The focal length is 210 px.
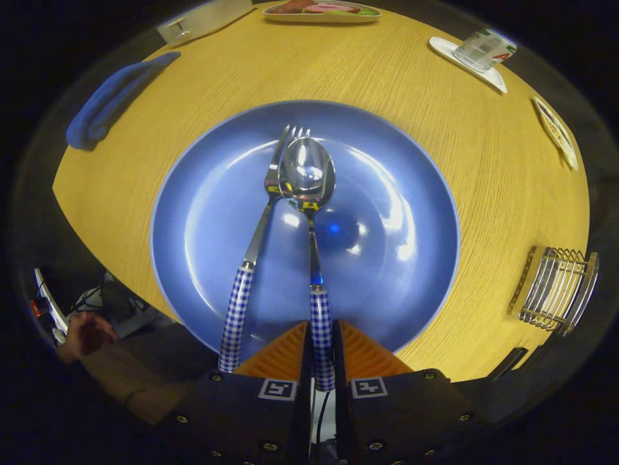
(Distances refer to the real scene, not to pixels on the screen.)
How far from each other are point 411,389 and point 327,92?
0.757 ft

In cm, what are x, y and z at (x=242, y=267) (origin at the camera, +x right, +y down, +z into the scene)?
(-4.3, 2.5, 12.7)

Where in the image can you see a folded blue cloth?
(113, 100)

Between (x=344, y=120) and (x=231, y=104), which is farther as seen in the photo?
(x=231, y=104)

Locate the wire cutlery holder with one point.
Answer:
(555,289)

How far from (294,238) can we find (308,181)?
4.4cm

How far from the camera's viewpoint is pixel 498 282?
0.480 feet

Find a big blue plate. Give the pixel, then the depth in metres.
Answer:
(216, 213), 0.140 metres

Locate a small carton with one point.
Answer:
(483, 51)

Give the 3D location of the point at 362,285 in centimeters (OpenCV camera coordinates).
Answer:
(3.7, 4.3, 14.3)

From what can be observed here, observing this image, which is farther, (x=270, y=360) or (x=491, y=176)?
(x=491, y=176)

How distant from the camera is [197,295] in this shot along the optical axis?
13.5cm

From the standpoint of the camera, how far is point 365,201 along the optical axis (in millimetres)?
141

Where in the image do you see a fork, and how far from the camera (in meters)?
(258,232), 0.135 meters

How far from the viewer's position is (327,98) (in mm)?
147

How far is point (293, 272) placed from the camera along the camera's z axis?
0.470 feet

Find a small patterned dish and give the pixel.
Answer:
[557, 132]

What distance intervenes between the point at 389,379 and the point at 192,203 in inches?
6.43

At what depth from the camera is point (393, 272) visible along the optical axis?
14.1 centimetres

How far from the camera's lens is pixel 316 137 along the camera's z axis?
0.14m

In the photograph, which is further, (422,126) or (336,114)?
(422,126)

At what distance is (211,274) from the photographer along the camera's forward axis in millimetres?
141

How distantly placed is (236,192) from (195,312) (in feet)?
0.33
